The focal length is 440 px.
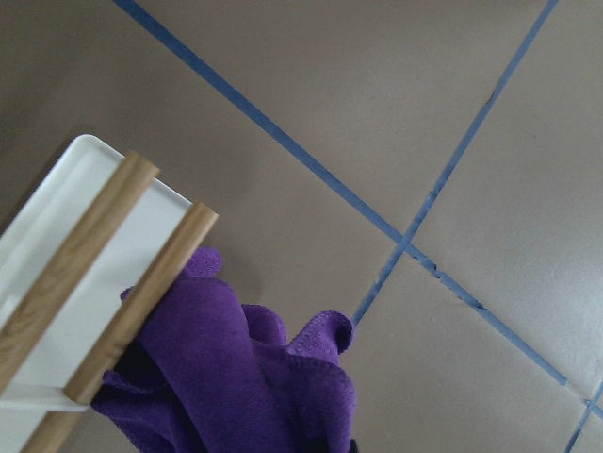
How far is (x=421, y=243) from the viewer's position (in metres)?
0.436

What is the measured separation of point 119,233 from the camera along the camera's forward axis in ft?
1.053

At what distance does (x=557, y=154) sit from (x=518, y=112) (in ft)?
0.257

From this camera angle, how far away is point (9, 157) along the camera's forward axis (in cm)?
28.9

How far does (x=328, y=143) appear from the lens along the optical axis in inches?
15.00

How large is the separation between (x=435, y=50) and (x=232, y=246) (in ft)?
0.867

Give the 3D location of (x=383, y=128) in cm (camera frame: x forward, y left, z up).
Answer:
(40.1, -7.5, 9.2)

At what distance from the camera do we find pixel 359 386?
0.428 m

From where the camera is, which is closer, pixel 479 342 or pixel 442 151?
pixel 442 151

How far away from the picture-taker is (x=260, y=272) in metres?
0.371

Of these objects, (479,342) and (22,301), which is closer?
(22,301)

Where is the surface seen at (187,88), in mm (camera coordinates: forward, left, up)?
(328, 85, 105)

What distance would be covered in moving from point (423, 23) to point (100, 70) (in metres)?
0.282

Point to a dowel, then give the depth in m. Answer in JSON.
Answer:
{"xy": [141, 303], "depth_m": 0.227}

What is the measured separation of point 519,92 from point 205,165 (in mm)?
341

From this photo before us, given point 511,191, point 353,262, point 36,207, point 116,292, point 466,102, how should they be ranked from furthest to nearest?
1. point 511,191
2. point 466,102
3. point 353,262
4. point 116,292
5. point 36,207

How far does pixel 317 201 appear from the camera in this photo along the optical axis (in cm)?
38.4

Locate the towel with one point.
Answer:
(245, 377)

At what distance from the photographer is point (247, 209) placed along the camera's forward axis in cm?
35.9
